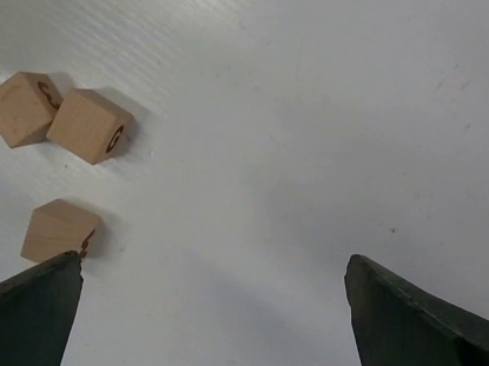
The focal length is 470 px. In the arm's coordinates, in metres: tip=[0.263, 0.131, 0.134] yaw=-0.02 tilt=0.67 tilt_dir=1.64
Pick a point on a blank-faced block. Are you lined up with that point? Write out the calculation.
Blank-faced block: pixel (90, 125)
Going straight down, the gripper lands at: (238, 194)
Gap right in the picture ≈ -0.074 m
Gap up in the picture ≈ 0.041 m
Picture right, in the arm's axes = (cos(yaw), sin(yaw)) = (cos(-0.02), sin(-0.02)) = (1.000, -0.020)
Picture up, in the arm's axes = (-sin(yaw), cos(yaw)) = (0.020, 1.000)
Move = gap right · picture right + gap up · picture up = -0.074 · (1.000, -0.020) + 0.041 · (0.020, 1.000) = (-0.073, 0.042) m
New position = tip + move = (0.263, 0.131) + (-0.073, 0.042) = (0.190, 0.173) m
Length of the move = √((-0.073)² + 0.042²) = 0.084 m
Lined up (within 0.02 m)? 0.084 ≥ 0.02, so no
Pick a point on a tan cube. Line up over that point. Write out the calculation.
Tan cube: pixel (63, 226)
Going straight down, the gripper lands at: (238, 194)
Gap right in the picture ≈ -0.094 m
Gap up in the picture ≈ -0.014 m
Picture right, in the arm's axes = (cos(yaw), sin(yaw)) = (cos(-0.02), sin(-0.02)) = (1.000, -0.020)
Picture up, in the arm's axes = (-sin(yaw), cos(yaw)) = (0.020, 1.000)
Move = gap right · picture right + gap up · picture up = -0.094 · (1.000, -0.020) + (-0.014) · (0.020, 1.000) = (-0.094, -0.012) m
New position = tip + move = (0.263, 0.131) + (-0.094, -0.012) = (0.169, 0.119) m
Length of the move = √((-0.094)² + (-0.012)²) = 0.095 m
Lined up before moving (within 0.02 m)? 0.095 ≥ 0.02, so no
